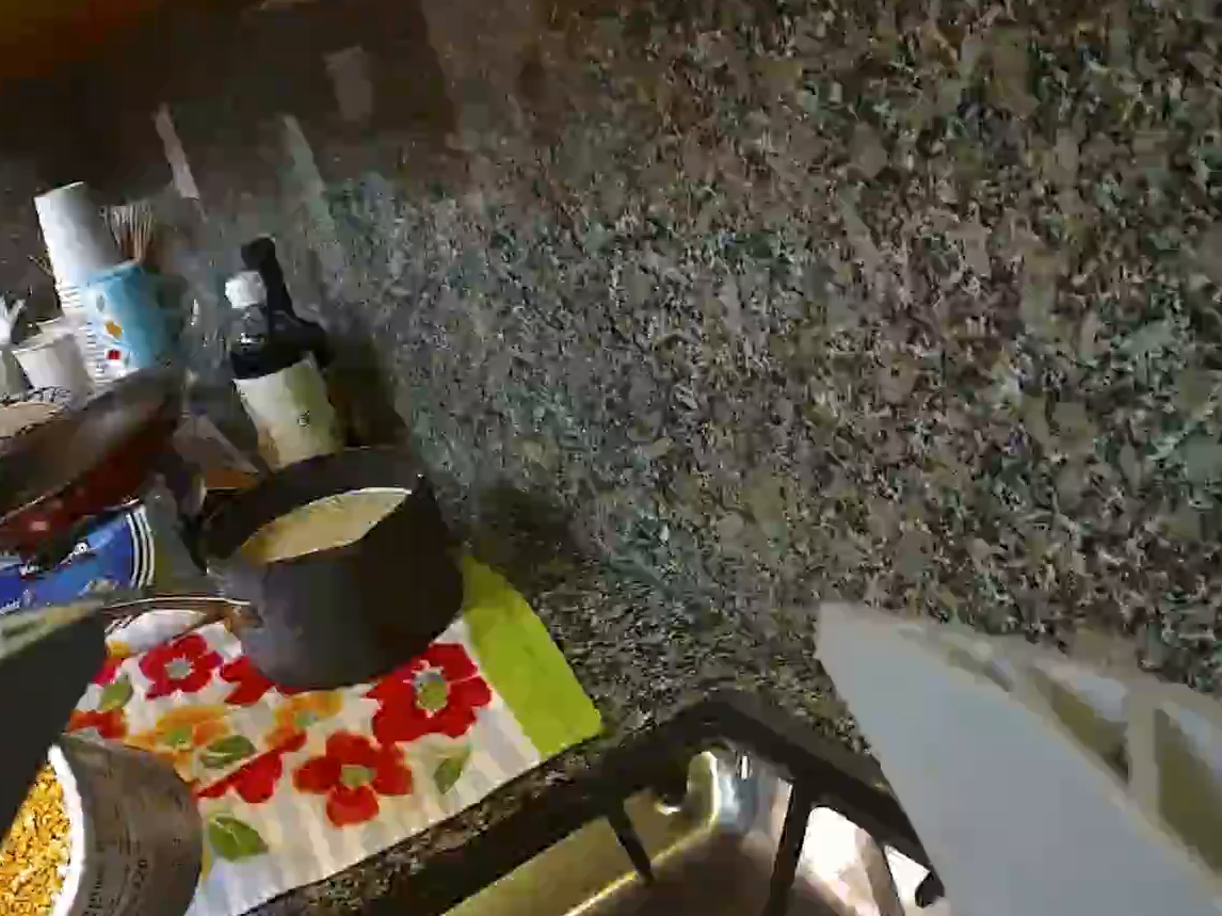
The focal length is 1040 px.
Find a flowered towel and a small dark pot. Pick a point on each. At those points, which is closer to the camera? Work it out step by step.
Flowered towel: pixel (314, 781), depth ~ 51.7 cm
Small dark pot: pixel (352, 611), depth ~ 59.1 cm
Depths: 51.7 < 59.1
Closer to the camera: flowered towel
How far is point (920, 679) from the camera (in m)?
0.087
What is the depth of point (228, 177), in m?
1.069
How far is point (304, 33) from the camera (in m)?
0.769
